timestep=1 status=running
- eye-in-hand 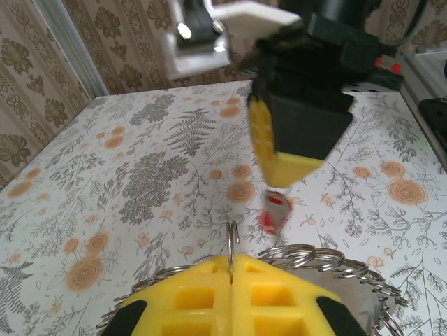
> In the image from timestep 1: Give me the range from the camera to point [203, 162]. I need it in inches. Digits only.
17.3
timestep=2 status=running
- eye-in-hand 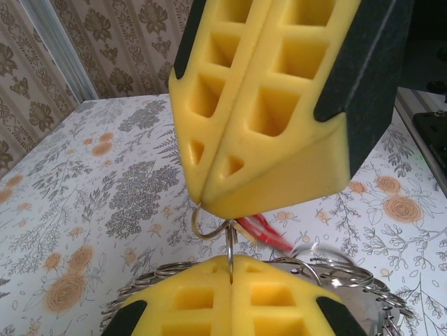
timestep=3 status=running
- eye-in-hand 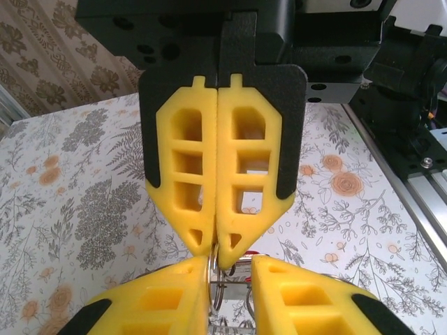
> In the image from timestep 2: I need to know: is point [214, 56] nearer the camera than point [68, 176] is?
Yep.
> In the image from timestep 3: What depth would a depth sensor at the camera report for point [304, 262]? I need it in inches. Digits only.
12.1
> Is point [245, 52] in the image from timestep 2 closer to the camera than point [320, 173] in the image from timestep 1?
Yep.
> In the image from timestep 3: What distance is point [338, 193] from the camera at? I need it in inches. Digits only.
14.1
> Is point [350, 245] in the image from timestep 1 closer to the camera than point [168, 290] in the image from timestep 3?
Nope.
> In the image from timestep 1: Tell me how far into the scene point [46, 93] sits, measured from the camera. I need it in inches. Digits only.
25.0
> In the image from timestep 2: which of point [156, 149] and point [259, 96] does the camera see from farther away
point [156, 149]
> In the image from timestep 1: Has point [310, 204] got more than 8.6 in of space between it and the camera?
Yep.
